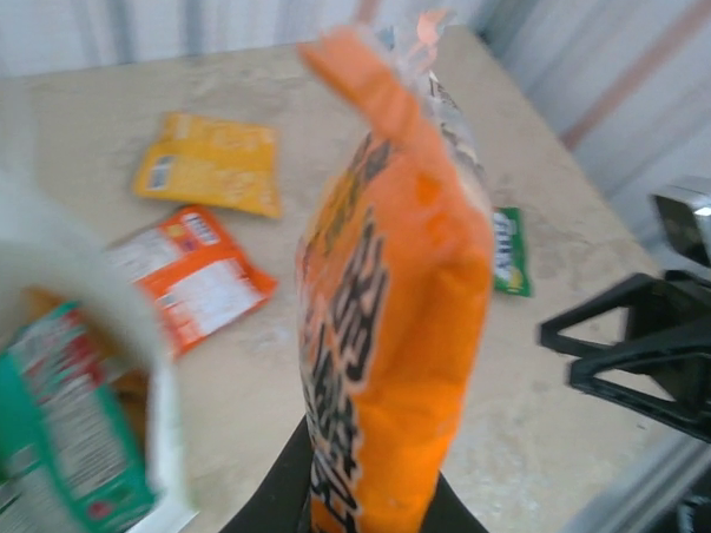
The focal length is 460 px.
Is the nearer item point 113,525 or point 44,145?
point 113,525

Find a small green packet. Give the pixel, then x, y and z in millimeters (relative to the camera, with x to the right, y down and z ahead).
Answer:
[508, 249], at (196, -22, 590)

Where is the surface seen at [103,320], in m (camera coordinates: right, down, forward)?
(-0.152, 0.032, 0.272)

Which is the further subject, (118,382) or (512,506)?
(512,506)

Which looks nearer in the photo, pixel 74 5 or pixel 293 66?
pixel 74 5

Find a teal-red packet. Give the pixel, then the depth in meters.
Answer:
(46, 423), 0.275 meters

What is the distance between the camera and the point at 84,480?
268mm

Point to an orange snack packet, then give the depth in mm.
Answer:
(388, 317), 56 mm

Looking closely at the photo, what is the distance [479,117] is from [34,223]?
0.653 m

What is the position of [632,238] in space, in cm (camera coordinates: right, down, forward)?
(42.7, -4.3, 70.9)

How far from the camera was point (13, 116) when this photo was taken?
48.9cm

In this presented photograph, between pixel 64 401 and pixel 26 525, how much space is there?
4.57 inches

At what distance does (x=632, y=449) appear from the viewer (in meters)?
0.536

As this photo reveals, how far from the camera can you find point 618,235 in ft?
2.303

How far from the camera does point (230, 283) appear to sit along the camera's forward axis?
0.457 meters

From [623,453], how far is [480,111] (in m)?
0.520

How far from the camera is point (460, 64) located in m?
0.779

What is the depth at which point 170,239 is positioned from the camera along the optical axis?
452 mm

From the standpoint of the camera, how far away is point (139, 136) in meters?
0.526

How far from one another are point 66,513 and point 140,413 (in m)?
0.077
